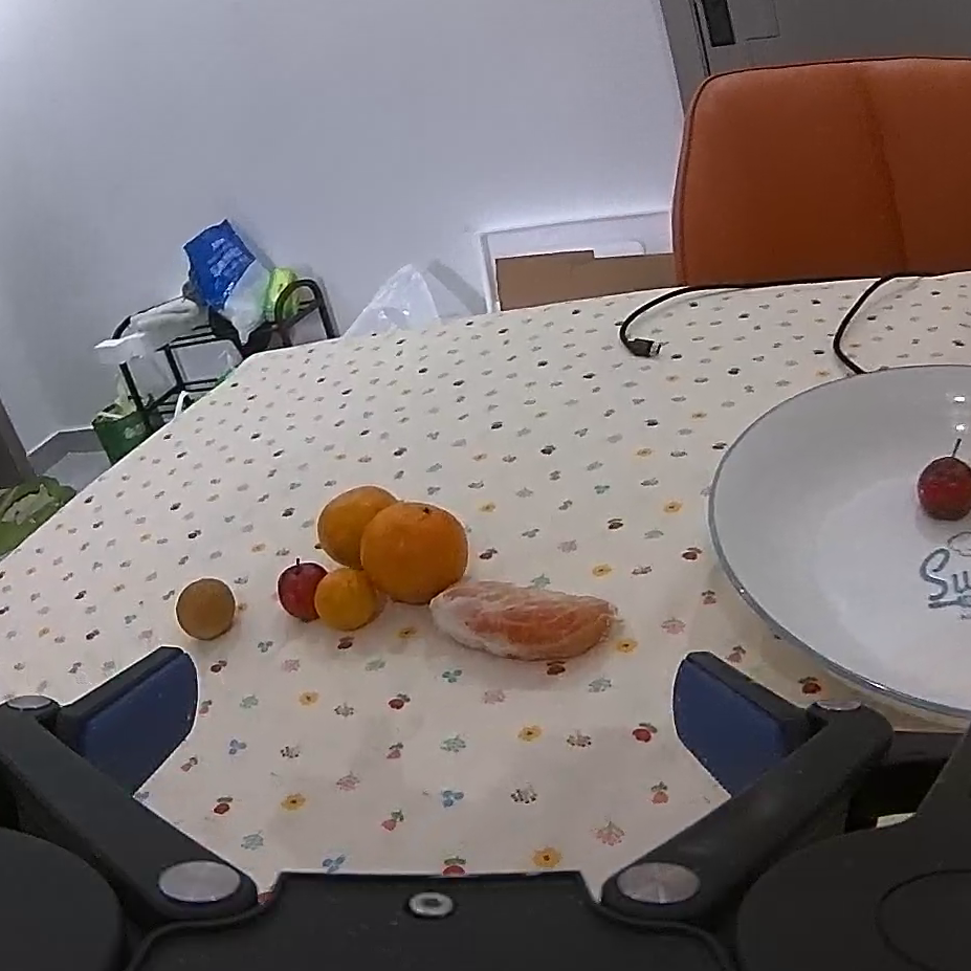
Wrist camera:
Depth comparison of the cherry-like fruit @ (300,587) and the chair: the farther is the chair.
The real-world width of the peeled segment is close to 1.1 in.
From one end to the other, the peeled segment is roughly 2.6 in.
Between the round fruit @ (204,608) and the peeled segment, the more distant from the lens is the round fruit.
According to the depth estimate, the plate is 10.5 in from the camera.
